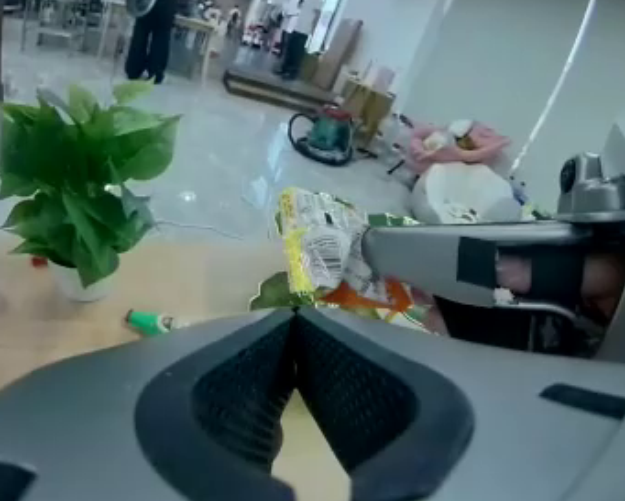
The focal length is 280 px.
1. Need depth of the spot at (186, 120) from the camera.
194.2 cm
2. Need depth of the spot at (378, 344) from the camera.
8.6 cm
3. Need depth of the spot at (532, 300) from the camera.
9.1 cm
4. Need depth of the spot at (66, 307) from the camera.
33.6 cm
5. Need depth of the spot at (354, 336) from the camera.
9.3 cm
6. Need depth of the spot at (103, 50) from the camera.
222.2 cm
